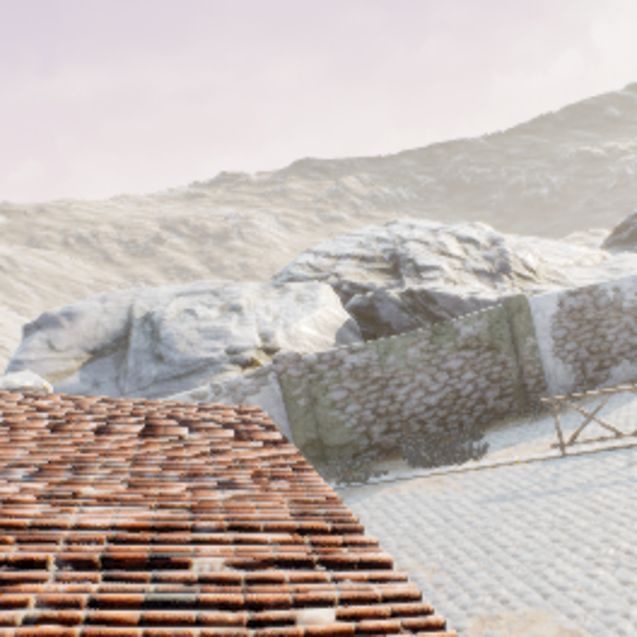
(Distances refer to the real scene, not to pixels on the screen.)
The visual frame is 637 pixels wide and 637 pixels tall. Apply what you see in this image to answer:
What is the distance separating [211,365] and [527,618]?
1247 cm

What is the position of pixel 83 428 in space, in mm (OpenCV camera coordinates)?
(-2333, 1145, 8521)

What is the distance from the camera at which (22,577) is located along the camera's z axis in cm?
397

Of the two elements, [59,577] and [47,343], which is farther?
[47,343]

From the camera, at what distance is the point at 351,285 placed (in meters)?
27.5

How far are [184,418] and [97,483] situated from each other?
3.93 metres

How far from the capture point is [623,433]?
1522 centimetres

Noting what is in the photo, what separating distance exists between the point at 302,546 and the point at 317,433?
49.4ft

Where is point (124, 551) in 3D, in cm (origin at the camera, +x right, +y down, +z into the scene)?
(-100, 126, 441)

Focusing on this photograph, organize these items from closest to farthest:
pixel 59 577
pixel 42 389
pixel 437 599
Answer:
pixel 59 577, pixel 437 599, pixel 42 389

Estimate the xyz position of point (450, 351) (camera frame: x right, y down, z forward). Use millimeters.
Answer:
(3607, 884, 20236)

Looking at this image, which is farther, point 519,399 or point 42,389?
point 519,399

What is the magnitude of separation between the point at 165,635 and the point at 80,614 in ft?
1.36

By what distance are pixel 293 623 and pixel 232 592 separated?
51 cm

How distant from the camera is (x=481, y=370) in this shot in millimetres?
20372

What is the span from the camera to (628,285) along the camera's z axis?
21108 mm

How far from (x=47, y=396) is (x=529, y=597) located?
702 centimetres

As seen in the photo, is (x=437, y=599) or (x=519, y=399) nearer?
(x=437, y=599)

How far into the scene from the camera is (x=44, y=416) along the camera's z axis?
362 inches

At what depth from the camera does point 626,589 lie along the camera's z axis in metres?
9.42

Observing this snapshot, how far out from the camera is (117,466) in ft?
21.9

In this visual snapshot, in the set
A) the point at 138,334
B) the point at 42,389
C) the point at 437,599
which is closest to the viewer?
the point at 437,599

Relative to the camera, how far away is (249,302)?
77.6 ft
